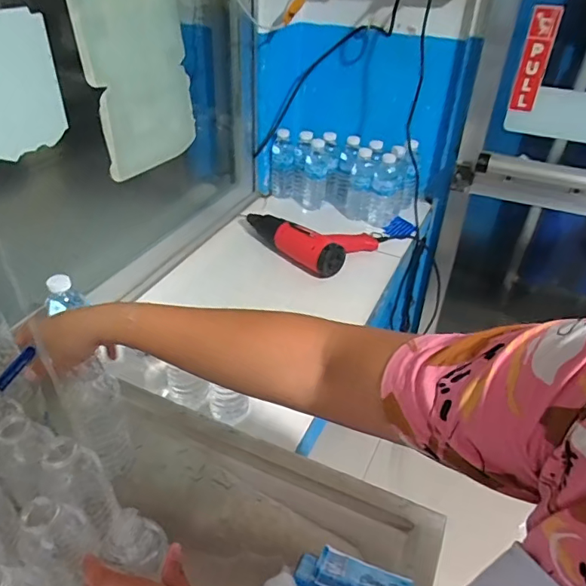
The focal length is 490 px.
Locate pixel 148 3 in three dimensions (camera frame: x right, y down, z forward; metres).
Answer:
(-0.231, -0.465, 0.784)

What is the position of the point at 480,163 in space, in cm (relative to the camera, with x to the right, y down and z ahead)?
(41.7, -28.8, 108.3)

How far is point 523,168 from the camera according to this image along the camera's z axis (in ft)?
3.53

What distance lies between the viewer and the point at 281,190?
128.9 cm

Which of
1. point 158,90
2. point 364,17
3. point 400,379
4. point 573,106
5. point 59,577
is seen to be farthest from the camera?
point 364,17

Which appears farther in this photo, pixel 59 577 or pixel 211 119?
pixel 211 119

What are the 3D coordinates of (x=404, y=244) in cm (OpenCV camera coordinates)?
(25.7, -11.1, 112.2)

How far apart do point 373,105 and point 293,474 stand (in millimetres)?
925

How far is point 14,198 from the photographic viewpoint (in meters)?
0.94

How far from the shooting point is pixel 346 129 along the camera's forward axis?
4.127 ft

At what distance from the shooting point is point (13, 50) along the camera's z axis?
0.61m

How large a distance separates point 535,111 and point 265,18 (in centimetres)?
63.8

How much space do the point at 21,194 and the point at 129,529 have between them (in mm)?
781

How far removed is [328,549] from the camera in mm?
540

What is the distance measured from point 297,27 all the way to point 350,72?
0.521 feet

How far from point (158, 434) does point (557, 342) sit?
53.6 centimetres

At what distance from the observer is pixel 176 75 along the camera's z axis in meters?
0.87

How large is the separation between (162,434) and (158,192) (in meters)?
0.65

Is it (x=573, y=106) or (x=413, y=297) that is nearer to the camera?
(x=573, y=106)

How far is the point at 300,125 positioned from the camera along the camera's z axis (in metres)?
1.25

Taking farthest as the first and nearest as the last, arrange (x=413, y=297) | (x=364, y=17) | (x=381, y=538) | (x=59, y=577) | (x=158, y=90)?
(x=413, y=297) → (x=364, y=17) → (x=158, y=90) → (x=381, y=538) → (x=59, y=577)

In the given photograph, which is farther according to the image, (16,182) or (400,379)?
(16,182)

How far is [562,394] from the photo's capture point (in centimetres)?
24.4
